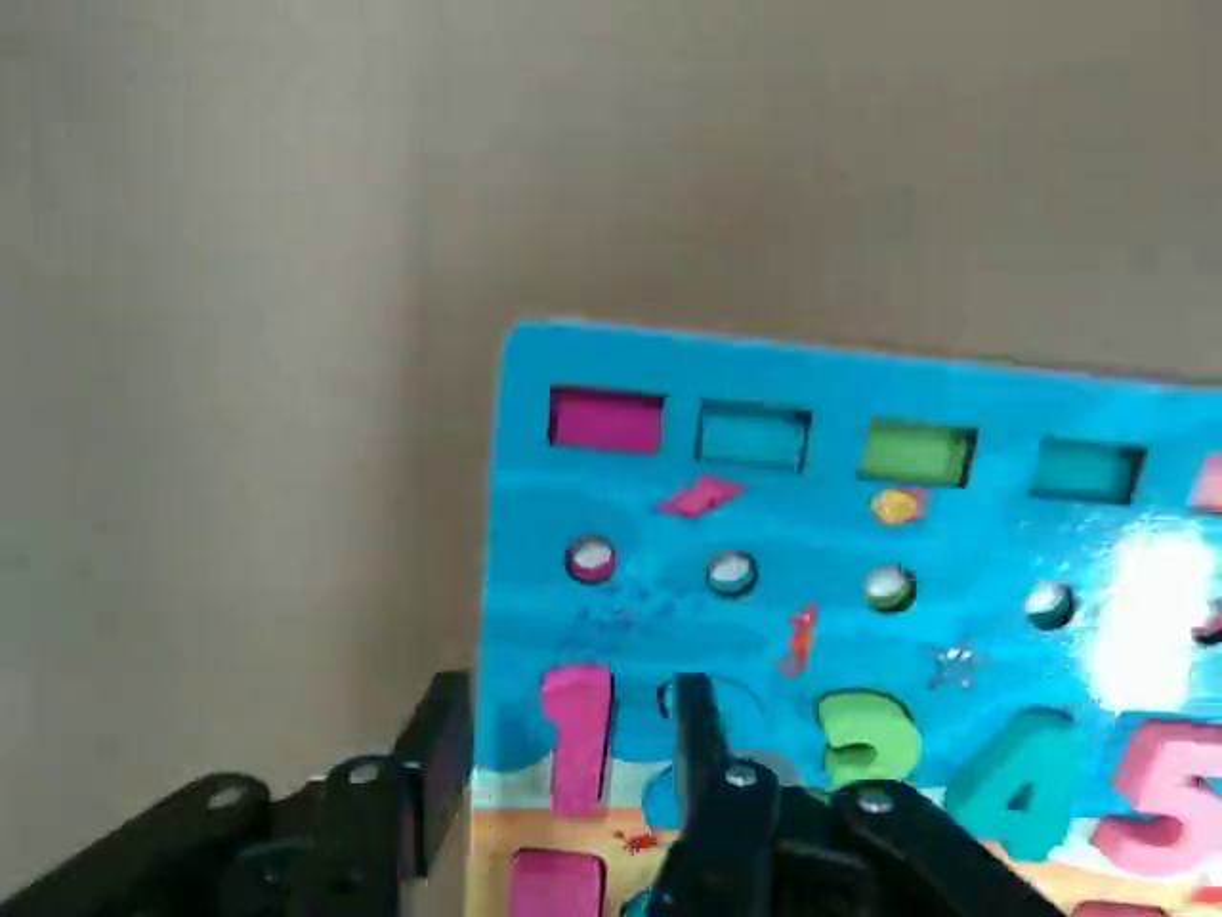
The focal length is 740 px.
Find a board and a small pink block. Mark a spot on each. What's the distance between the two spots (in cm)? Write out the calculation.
Board: at (936, 574), depth: about 17.0 cm
Small pink block: at (554, 883), depth: about 18.6 cm
Gap across the image: about 12.0 cm
Depth gap = 18.6 - 17.0 = 1.6 cm
Distance = sqrt(gap across the image^2 + depth gap^2) = sqrt(12.0^2 + 1.6^2) = 12.1 cm
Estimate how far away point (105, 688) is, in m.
0.186
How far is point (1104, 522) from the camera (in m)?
0.167
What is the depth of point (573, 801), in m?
0.184
